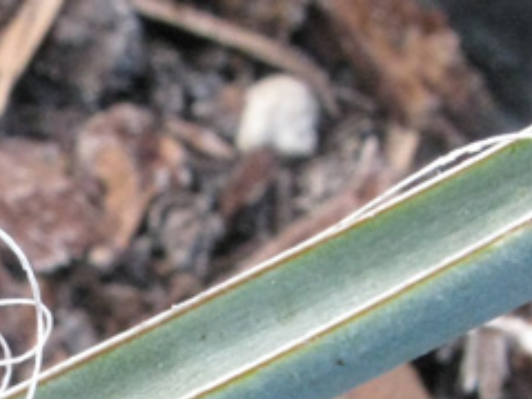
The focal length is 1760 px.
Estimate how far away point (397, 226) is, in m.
0.137
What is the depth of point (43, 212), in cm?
21.0
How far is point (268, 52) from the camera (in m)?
0.236
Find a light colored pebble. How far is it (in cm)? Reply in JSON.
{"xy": [279, 117], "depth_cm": 23.1}
